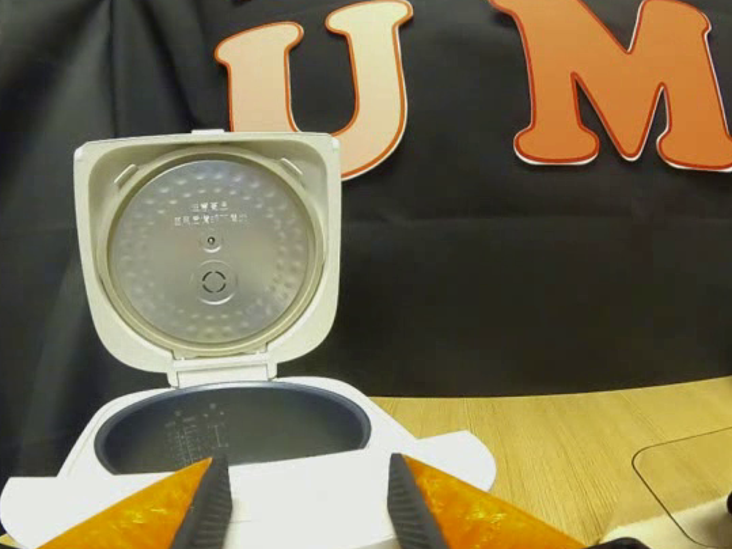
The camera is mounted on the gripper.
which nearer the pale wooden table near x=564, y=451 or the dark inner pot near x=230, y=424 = the dark inner pot
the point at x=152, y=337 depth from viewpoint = 37.4 cm
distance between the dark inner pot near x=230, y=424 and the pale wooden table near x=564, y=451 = 41.8 cm
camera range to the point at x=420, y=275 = 60.9 cm
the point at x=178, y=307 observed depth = 38.0 cm
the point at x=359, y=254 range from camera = 61.8 cm
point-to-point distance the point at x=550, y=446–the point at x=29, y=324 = 82.9 cm
